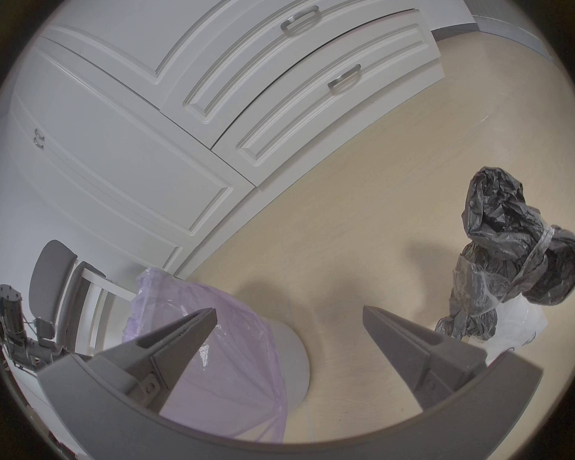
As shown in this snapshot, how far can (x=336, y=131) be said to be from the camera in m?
0.407

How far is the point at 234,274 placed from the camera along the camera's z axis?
0.490 meters

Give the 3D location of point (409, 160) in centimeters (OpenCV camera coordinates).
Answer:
(25.3, -14.5, 26.1)

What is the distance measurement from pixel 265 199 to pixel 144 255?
71.5 cm

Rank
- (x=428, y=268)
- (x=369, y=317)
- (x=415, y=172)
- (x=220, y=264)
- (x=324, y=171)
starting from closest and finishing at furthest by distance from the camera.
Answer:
(x=369, y=317) < (x=428, y=268) < (x=415, y=172) < (x=324, y=171) < (x=220, y=264)

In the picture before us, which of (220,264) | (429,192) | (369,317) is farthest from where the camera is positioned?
(220,264)

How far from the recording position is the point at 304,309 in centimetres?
27.1

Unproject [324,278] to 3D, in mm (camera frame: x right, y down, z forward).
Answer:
(67, 89, 278)

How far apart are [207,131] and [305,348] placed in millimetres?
534

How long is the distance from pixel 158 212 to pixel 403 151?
30.69 inches

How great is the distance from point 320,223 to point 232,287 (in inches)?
13.02

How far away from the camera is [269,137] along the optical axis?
0.392 meters

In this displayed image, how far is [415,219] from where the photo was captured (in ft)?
0.689

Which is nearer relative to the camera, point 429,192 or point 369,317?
point 369,317

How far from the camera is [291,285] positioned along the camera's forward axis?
32.1 cm

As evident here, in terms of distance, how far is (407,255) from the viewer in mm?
198

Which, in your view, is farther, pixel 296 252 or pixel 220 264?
pixel 220 264

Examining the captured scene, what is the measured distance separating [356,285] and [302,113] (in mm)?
419

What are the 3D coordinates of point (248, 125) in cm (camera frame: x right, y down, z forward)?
(-10.2, -27.4, 36.0)

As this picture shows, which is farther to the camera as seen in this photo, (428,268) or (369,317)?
(428,268)

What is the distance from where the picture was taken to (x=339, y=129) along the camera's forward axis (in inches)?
15.89

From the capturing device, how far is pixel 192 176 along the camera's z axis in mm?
429

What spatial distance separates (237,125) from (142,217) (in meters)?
0.516
